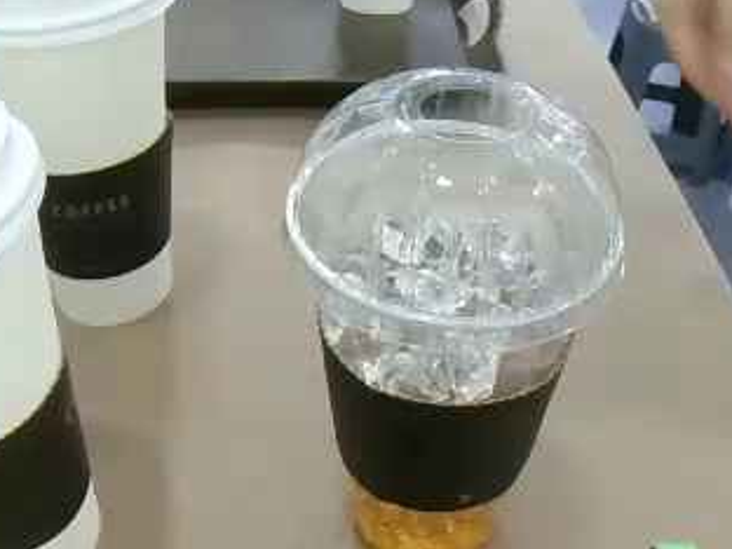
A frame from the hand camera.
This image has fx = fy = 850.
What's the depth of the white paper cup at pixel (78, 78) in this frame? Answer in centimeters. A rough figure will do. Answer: 31 centimetres
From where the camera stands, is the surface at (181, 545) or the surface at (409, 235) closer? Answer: The surface at (409, 235)
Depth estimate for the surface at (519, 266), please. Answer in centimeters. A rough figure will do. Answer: 20 centimetres
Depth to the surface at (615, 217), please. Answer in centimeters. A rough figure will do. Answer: 21 centimetres
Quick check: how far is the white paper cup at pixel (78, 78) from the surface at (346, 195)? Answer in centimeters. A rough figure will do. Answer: 16 centimetres
